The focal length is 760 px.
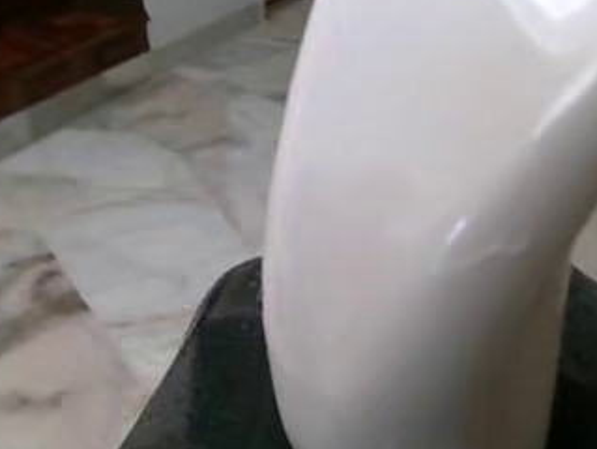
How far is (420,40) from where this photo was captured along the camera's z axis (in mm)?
67

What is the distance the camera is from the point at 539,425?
2.28 inches

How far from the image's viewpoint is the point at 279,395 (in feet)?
0.192

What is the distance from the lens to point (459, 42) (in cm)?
6.5
